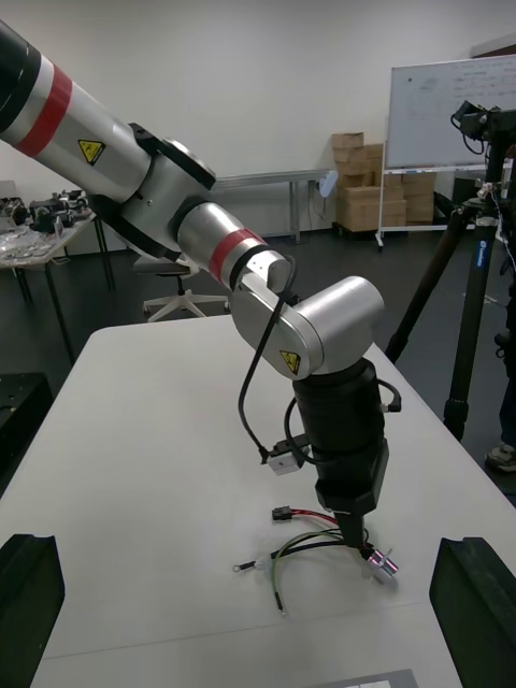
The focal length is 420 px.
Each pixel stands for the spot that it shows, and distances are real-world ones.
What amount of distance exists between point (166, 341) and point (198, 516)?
611mm

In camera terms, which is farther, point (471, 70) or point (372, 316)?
point (471, 70)

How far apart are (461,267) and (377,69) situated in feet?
7.219

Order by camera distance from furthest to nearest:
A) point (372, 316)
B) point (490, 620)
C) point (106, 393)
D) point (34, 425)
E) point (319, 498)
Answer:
point (34, 425) → point (106, 393) → point (319, 498) → point (372, 316) → point (490, 620)

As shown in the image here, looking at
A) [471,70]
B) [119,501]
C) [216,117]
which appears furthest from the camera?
[216,117]

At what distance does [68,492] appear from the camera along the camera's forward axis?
0.645 meters

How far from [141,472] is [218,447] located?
131 mm

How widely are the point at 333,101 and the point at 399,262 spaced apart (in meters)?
1.836

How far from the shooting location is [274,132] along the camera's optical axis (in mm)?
4329

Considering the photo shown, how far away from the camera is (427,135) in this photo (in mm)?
3864

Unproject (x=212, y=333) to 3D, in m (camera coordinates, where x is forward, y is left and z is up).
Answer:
(1.147, 0.107, 0.031)

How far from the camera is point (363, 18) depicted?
3.962 m

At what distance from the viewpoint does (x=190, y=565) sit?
1.703 feet

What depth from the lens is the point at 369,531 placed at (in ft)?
1.791

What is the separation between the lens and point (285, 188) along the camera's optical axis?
457.9cm

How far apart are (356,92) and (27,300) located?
3.718 metres

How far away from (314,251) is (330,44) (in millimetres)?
1962

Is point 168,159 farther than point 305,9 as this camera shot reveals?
No

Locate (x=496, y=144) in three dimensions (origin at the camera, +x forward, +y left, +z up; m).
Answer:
(0.899, -0.525, 0.432)

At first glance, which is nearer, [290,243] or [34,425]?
[34,425]

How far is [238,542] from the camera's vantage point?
1.793 ft

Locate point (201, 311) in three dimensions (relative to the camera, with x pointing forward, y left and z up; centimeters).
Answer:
(302.5, 36.0, 24.3)

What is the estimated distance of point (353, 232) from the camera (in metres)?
4.452
